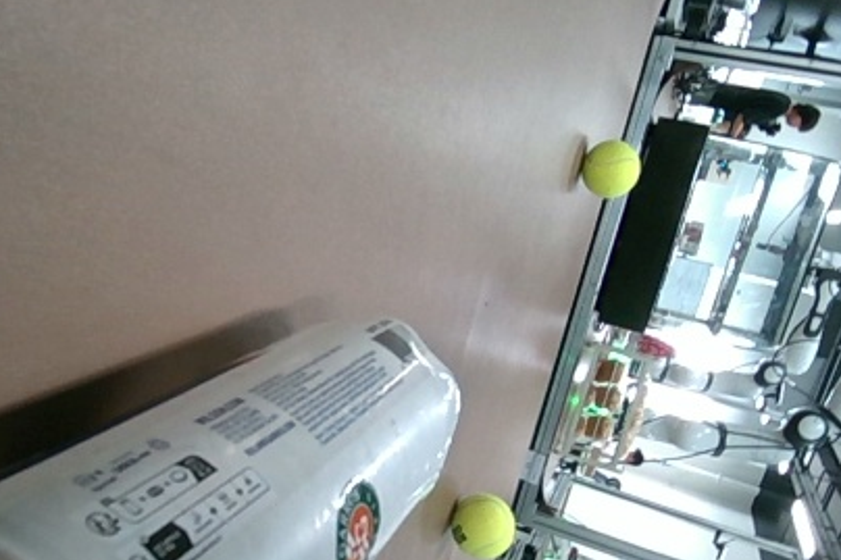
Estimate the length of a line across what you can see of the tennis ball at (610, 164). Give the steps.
True size ~ 6.6 cm
Opposite edges: (610, 140), (610, 196)
Size in pixels = 196 - 140 = 56 px
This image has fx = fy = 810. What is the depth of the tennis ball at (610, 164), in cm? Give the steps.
Distance = focal length * true size / size in pixels = 810 * 6.6 / 56 = 95.5 cm
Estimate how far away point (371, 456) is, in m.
0.21
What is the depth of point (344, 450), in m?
0.21
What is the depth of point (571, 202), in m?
0.99
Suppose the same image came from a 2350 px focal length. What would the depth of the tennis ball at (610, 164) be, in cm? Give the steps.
Distance = focal length * true size / size in pixels = 2350 * 6.6 / 56 = 277.0 cm
